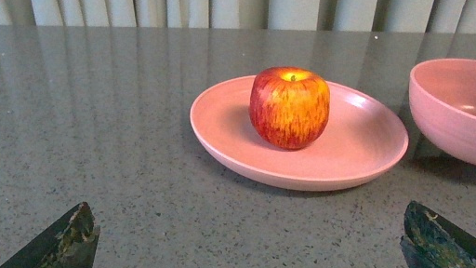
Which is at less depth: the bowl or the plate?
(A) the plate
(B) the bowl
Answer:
(B) the bowl
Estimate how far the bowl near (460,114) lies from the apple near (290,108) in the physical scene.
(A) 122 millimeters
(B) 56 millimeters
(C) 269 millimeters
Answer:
(A) 122 millimeters
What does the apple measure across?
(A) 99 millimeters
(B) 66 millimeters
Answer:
(B) 66 millimeters
